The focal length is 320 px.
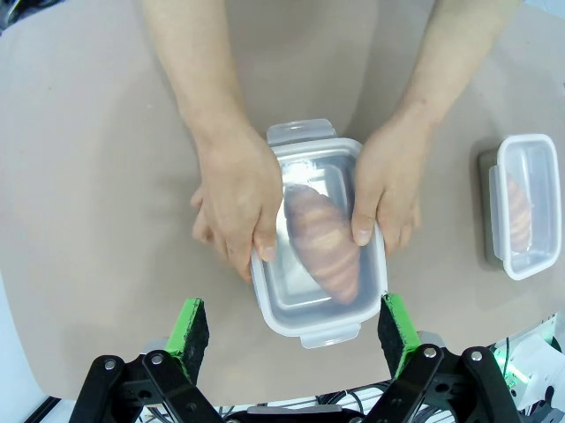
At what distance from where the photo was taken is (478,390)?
7.3cm

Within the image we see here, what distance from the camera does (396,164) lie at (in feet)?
0.856

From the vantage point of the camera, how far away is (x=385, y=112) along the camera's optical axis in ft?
1.201

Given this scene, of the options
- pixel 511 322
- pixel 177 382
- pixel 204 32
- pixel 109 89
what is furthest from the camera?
pixel 511 322

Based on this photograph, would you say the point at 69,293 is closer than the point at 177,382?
No

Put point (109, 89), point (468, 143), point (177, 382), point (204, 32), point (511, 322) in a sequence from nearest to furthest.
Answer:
point (177, 382)
point (204, 32)
point (109, 89)
point (468, 143)
point (511, 322)

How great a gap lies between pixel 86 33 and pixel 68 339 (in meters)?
0.421

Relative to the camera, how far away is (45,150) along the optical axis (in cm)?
33.2

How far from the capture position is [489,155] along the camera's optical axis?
14.08 inches

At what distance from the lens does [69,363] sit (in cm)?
35.6

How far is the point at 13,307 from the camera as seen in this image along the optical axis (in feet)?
1.121

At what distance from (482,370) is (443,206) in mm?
344

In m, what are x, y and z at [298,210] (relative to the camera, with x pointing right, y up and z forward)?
(0.016, 0.006, 0.306)

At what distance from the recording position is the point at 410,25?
36.0 centimetres

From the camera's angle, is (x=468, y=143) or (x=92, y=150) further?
(x=468, y=143)

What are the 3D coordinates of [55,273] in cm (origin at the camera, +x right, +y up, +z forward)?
(-30.1, -7.7, 34.6)

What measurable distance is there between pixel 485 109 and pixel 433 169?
13.6 cm

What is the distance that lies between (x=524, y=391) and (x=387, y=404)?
2.510ft

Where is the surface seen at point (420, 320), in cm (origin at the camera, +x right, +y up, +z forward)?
(18.8, -14.2, 39.2)

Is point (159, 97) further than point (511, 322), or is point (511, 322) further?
point (511, 322)

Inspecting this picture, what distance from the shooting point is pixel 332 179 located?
0.312 meters

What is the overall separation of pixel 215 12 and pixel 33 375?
55.6 cm

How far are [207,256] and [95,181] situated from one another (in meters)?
0.167
